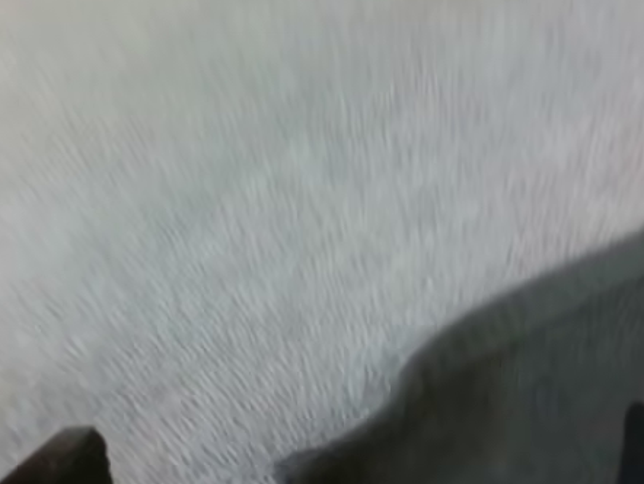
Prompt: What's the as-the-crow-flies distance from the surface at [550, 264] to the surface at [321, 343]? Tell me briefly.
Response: Approximately 7.0 cm.

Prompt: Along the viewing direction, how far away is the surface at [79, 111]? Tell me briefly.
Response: I'd estimate 27.9 cm.

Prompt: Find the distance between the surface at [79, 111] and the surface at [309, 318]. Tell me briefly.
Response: About 9.8 cm, straight-line.

